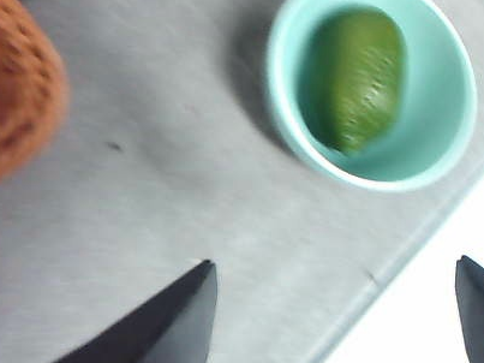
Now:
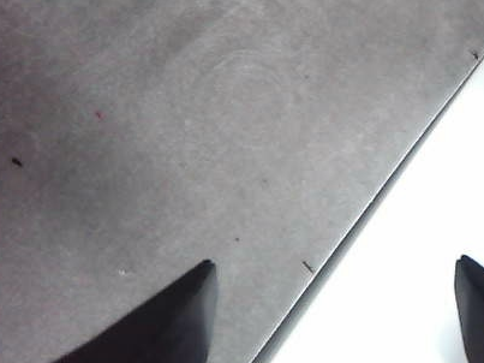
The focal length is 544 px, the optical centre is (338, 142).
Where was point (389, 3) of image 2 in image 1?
[474, 22]
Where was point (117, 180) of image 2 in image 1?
[201, 172]
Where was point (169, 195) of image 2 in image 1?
[248, 191]
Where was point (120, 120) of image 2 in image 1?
[210, 116]
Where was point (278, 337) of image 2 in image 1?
[335, 342]
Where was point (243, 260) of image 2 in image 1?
[309, 262]
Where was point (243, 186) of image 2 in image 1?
[316, 191]
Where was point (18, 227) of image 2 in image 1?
[110, 207]
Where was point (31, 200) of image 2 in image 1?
[124, 182]
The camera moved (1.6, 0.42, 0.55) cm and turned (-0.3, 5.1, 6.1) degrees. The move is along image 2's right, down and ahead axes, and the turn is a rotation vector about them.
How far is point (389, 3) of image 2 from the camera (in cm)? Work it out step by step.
Same point in image 1: (474, 22)
Lens distortion: small
Corrected for the turn = (474, 22) rotated by (0.3, -5.1, -6.1) degrees = (410, 10)
Disparity in x = 410 - 389 = 21 px
Pixels from centre = 410 - 338 = 72 px
Depth = (focal length × move right - pixels from centre × move ahead) / disparity = (544 × 1.6 - 72 × 0.55) / 21 = (870.4 - 39.6) / 21 = 830.8 / 21 = 39.6 cm
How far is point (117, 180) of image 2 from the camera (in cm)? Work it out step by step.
Same point in image 1: (201, 172)
Lens distortion: small
Corrected for the turn = (201, 172) rotated by (0.3, -5.1, -6.1) degrees = (152, 187)
Disparity in x = 152 - 117 = 35 px
Pixels from centre = 152 - 338 = -186 px
Depth = (focal length × move right - pixels from centre × move ahead) / disparity = (544 × 1.6 - (-186) × 0.55) / 35 = (870.4 - (-102.3)) / 35 = 972.7 / 35 = 27.8 cm
